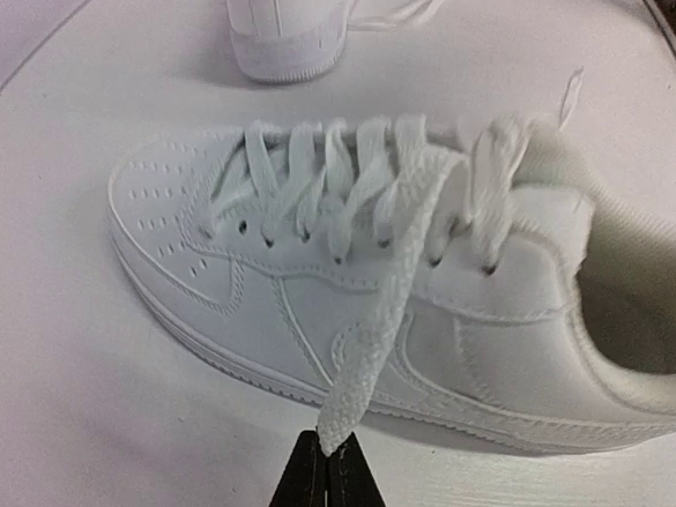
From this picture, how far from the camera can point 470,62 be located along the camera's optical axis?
25.9cm

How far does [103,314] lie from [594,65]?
40.7 centimetres

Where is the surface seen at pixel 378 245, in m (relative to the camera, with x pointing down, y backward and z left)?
(-0.002, -0.095, -0.010)

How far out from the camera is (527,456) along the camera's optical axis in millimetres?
148

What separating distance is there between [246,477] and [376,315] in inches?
4.32

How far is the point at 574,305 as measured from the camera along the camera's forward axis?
0.247 ft

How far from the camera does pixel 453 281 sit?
84mm

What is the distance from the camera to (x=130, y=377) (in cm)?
17.1

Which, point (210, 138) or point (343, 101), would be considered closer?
point (210, 138)

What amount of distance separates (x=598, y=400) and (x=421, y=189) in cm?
7.1

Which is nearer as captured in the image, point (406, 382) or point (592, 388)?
point (592, 388)

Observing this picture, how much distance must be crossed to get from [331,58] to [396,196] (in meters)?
0.199

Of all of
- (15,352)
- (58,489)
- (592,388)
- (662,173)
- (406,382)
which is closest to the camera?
(592,388)

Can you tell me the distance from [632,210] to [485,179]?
0.634 feet

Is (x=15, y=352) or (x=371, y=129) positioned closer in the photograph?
(x=371, y=129)

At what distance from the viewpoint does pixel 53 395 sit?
0.545 feet

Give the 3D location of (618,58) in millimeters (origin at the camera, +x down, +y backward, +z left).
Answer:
(-179, -270, -263)

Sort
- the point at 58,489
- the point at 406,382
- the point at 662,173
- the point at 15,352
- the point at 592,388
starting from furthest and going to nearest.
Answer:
the point at 662,173
the point at 15,352
the point at 58,489
the point at 406,382
the point at 592,388

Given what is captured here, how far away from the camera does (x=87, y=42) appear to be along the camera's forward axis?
0.313 meters

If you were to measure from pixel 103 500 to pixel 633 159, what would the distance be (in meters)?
0.381

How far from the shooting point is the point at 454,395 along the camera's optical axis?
10.0 cm

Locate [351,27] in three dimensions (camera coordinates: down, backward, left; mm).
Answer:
(-182, -281, -12)

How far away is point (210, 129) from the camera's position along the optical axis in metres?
0.239
